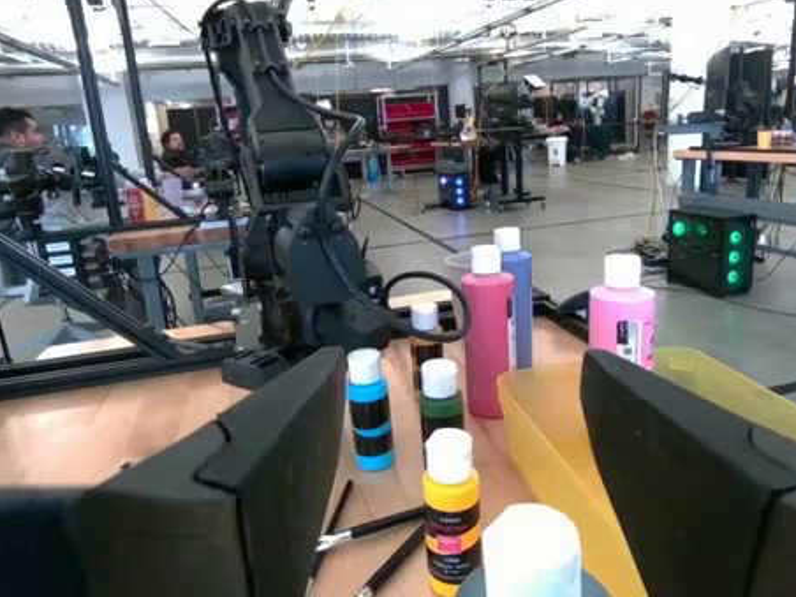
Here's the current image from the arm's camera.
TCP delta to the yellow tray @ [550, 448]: 7.7 cm to the right, 18.3 cm down, 21.7 cm forward
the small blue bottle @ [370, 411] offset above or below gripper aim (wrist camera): 21.0 cm down
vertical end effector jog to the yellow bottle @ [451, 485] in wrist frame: 17.1 cm down
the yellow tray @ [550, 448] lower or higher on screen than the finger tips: lower
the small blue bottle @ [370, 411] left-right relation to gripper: left
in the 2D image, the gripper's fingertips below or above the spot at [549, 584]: above
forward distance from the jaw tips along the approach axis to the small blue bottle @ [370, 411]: 30.0 cm
